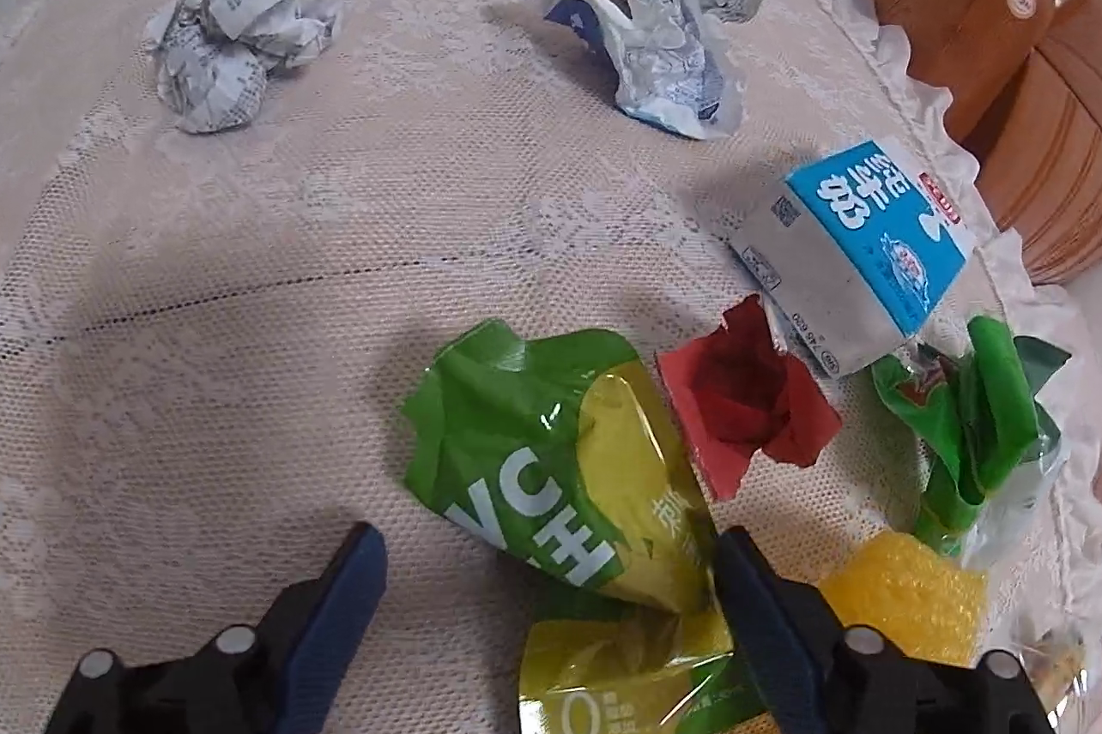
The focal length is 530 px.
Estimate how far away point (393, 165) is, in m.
0.152
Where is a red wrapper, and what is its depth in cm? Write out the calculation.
Pixel: (745, 398)
Edges: (699, 338), (779, 461)
Size in the image = √((779 - 699)² + (461 - 338)²) = 147 px
Real size ≈ 3.9 cm
Distance = focal length × real size / size in the image = 530 × 3.9 / 147 = 14.1 cm
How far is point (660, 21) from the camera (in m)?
0.164
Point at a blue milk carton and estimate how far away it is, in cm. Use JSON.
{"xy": [859, 247], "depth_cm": 13.5}
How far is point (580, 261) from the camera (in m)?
0.158
